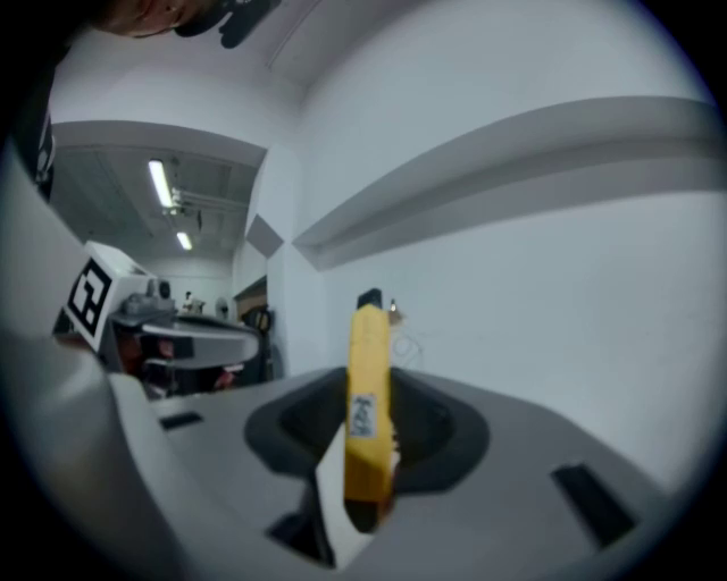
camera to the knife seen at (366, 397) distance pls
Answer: ~10.1 centimeters
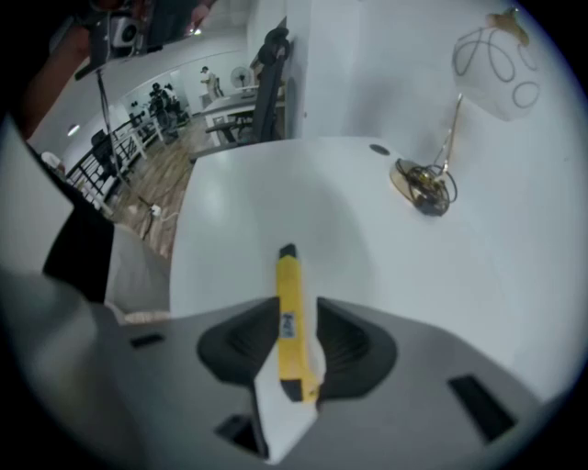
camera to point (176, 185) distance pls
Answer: ~167.0 centimeters
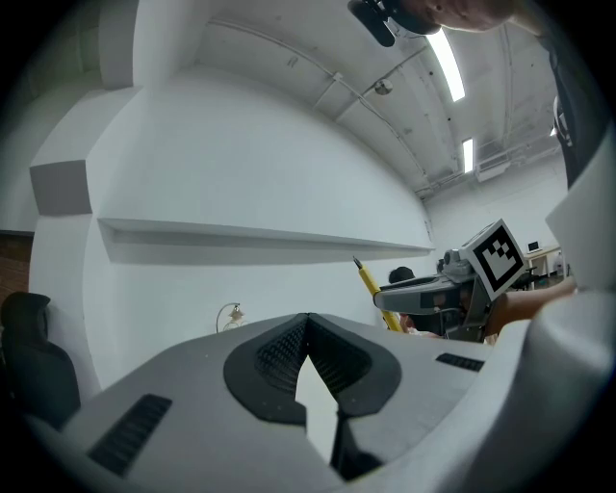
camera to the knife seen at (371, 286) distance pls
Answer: ~19.5 centimeters
